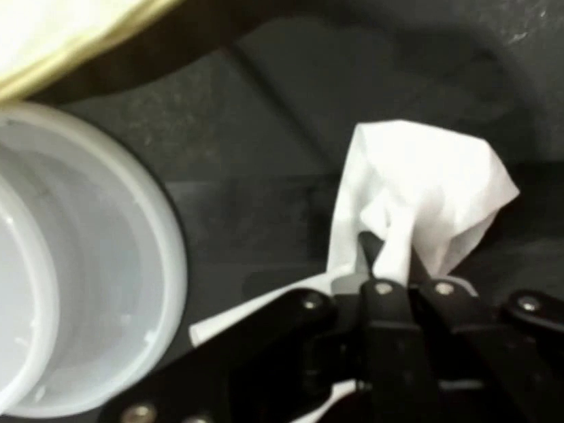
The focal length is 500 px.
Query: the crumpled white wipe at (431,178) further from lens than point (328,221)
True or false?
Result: False
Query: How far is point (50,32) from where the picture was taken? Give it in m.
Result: 0.121 m
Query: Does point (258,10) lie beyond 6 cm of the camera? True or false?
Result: True
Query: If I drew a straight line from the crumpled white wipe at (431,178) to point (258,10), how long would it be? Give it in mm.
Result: 76 mm
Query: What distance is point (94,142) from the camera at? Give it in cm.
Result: 17.1 cm
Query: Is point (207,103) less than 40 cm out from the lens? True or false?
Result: True
